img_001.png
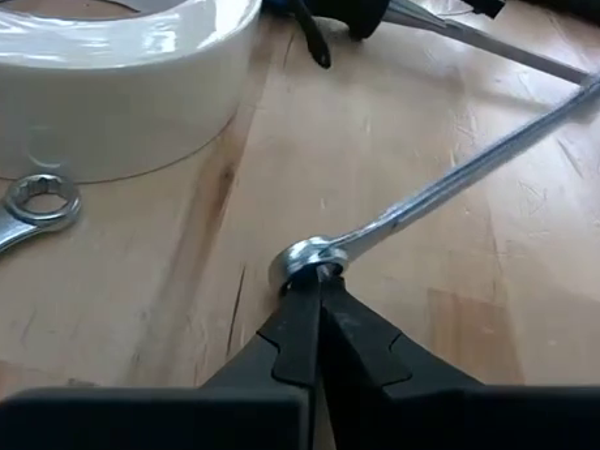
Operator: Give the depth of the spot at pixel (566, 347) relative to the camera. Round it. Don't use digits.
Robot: Six inches
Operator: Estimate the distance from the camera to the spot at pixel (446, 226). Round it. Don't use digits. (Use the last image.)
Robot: Seven inches
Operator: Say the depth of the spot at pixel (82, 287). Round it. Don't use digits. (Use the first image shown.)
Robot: Five inches
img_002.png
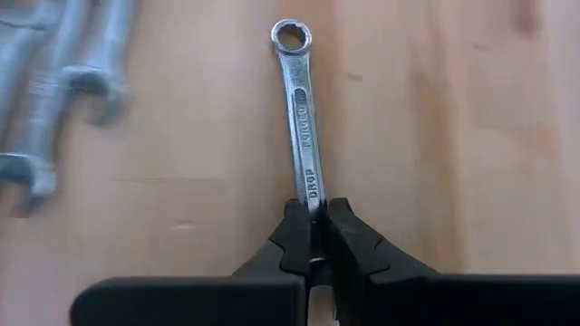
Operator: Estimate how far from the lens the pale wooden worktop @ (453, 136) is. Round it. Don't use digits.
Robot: Four inches
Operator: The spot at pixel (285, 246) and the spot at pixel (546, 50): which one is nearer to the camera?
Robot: The spot at pixel (285, 246)
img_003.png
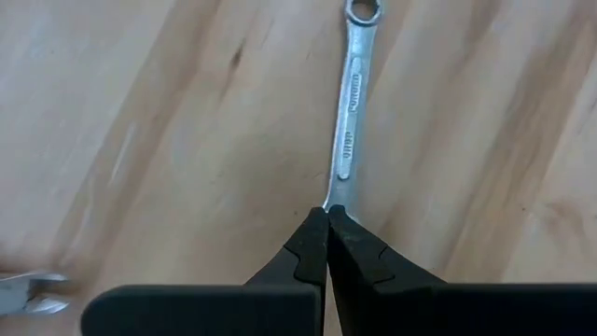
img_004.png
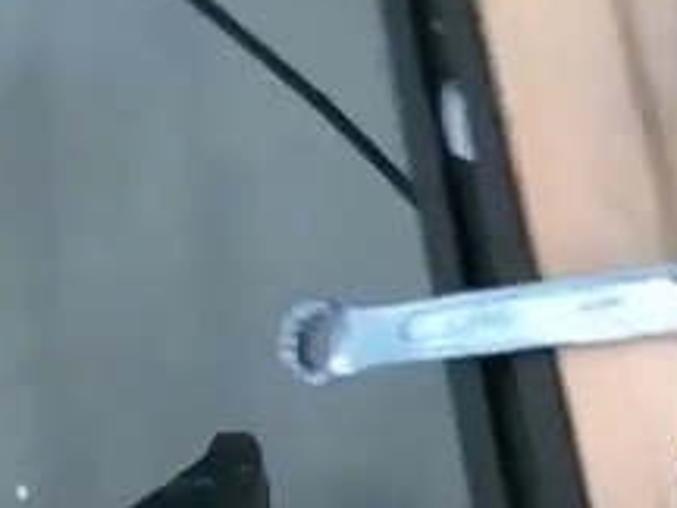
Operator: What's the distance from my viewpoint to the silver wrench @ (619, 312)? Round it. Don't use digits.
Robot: Six inches
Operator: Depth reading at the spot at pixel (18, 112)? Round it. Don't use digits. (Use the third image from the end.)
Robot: Four inches
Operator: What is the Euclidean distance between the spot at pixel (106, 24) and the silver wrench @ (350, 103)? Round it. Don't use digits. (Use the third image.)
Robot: Four inches
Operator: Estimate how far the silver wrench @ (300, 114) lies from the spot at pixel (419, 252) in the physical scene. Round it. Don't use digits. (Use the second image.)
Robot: Two inches
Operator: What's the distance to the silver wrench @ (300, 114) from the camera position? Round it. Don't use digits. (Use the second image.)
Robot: Four inches
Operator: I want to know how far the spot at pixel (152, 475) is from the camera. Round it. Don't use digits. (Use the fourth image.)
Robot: Fifty inches
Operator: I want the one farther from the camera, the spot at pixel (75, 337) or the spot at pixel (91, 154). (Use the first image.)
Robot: The spot at pixel (91, 154)
